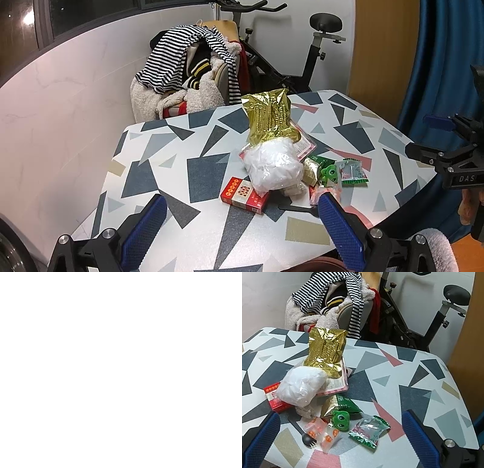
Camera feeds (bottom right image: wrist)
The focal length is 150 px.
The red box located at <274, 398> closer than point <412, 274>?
Yes
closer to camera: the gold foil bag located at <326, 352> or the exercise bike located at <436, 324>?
The gold foil bag
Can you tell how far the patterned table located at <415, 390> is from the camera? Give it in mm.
About 463 mm
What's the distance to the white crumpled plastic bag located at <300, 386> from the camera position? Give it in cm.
About 30.1 cm
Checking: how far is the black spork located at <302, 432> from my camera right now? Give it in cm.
About 30.2 cm
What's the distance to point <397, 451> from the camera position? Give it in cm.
About 29.8 cm
